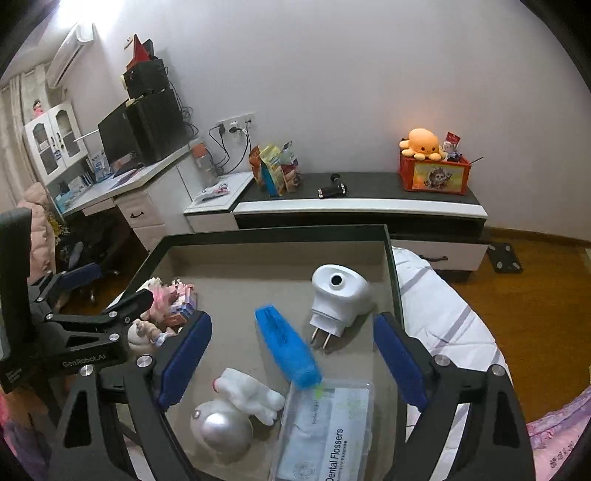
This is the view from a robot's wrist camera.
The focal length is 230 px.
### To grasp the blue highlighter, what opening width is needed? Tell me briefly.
Somewhere near 1.1 inches.

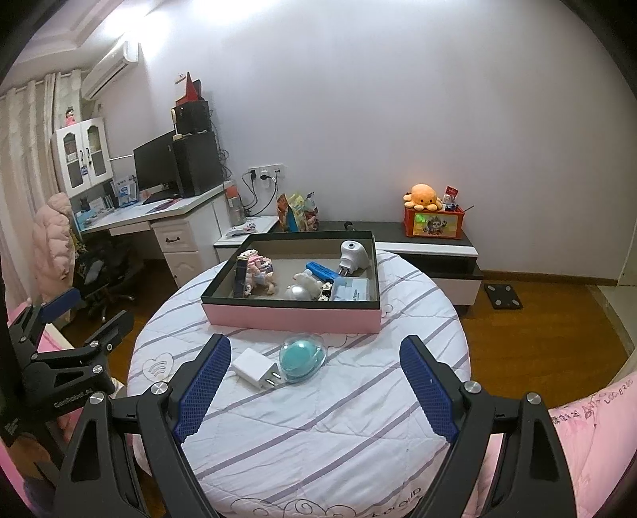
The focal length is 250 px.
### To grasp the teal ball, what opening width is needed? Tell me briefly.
Somewhere near 2.5 inches.

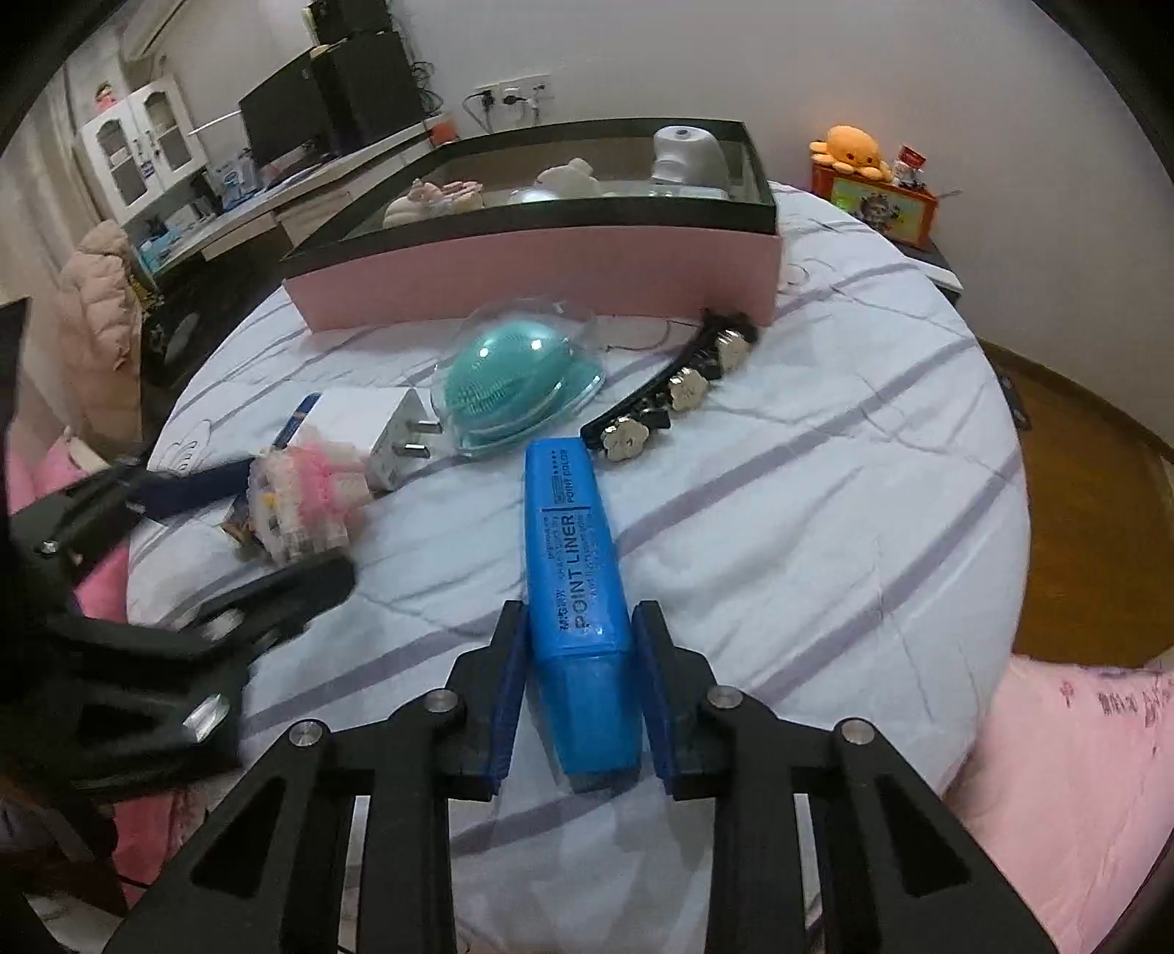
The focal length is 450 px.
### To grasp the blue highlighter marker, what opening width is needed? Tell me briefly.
Somewhere near 1.0 inches.

